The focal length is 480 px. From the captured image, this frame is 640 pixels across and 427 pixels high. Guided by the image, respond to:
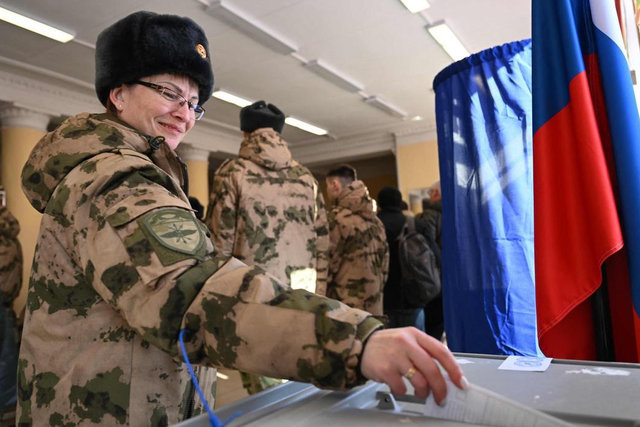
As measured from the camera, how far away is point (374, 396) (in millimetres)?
713

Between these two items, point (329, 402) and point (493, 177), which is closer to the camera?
point (329, 402)

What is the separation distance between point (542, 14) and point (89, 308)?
1254mm

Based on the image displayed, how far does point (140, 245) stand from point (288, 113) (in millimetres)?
8560

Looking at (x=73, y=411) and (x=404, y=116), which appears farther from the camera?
(x=404, y=116)

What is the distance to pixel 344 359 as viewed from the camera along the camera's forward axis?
0.63 meters

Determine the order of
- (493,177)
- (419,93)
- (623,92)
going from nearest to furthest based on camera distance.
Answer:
(623,92) → (493,177) → (419,93)

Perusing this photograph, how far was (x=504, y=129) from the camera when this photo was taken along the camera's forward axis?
1.62 meters

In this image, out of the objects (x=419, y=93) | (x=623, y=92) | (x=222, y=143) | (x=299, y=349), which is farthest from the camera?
(x=222, y=143)

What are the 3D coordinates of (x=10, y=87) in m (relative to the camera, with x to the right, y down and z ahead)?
(-4.24, -1.72, 6.44)

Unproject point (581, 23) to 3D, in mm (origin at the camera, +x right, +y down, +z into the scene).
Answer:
(642, -468, 1199)

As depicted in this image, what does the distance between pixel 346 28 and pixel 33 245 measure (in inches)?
202

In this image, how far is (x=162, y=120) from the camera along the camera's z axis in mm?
1113

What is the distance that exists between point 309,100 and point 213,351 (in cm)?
795

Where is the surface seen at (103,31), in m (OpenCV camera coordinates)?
(-0.53, -0.45, 1.16)

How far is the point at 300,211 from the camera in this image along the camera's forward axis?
9.82ft

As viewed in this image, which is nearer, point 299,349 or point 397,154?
point 299,349

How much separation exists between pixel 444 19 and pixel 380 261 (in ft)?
11.7

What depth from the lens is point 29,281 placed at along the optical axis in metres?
0.98

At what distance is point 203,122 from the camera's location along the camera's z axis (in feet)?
30.6

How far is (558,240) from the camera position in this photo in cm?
117

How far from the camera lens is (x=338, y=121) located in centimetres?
984

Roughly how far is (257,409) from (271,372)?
51 mm
